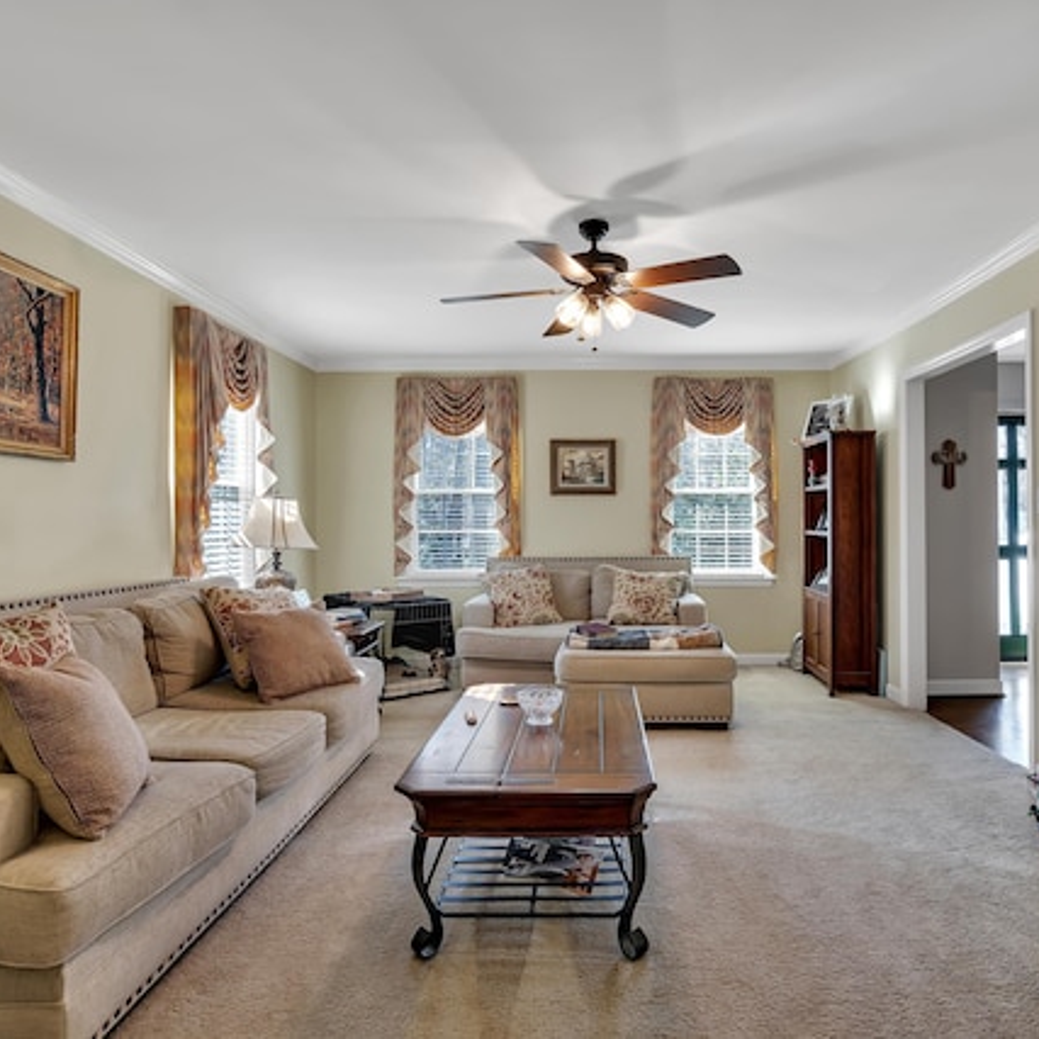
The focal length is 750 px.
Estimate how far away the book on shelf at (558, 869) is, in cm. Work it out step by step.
Edges: (505, 847), (600, 868)
True size ~ 34.3 cm
Size in pixels = sqrt((600 - 505)**2 + (868 - 847)**2) = 97 px
Distance = focal length * true size / size in pixels = 750 * 34.3 / 97 = 265.2 cm
